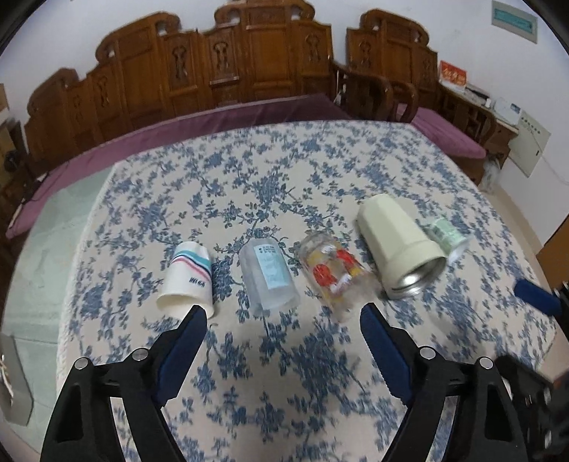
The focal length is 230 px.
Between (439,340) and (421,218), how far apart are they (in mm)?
229

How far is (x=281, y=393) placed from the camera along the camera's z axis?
8.22 inches

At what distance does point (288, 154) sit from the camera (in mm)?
503

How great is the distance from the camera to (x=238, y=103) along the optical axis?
1.075 metres

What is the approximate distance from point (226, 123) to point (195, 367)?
936 mm

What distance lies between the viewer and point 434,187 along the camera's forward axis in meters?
0.444

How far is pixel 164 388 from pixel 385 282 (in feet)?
0.836

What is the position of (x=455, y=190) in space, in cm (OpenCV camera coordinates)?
(41.7, -10.7, 44.2)

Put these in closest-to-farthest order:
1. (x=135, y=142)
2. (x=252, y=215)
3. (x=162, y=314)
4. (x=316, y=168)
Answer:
(x=162, y=314) → (x=252, y=215) → (x=316, y=168) → (x=135, y=142)

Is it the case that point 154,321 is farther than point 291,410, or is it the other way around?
point 154,321

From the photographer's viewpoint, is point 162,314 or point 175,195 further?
point 175,195

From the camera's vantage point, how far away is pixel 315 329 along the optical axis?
10.19 inches

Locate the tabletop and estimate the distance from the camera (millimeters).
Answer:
(322,172), 460 millimeters

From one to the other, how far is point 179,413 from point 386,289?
297 mm

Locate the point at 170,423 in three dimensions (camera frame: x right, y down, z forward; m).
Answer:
(-0.136, 0.224, 0.173)

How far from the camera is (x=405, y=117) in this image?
2.460ft

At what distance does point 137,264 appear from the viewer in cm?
31.9

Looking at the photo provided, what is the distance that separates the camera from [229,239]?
1.149 ft
